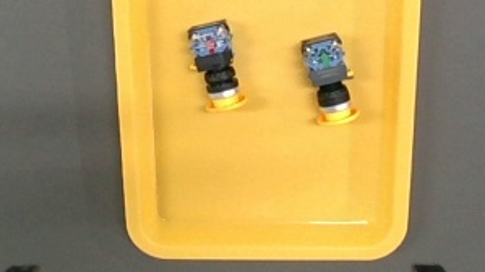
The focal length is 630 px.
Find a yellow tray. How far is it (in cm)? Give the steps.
Location: (257, 182)
Edges: (117, 79), (416, 79)
Span in pixels = 416 - 117 = 299 px
Physical span ≈ 26.3 cm
Depth = focal length · physical span / span in pixels = 630 · 26.3 / 299 = 55.4 cm
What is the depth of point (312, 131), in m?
0.593
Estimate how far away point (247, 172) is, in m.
0.605
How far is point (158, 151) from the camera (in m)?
0.602
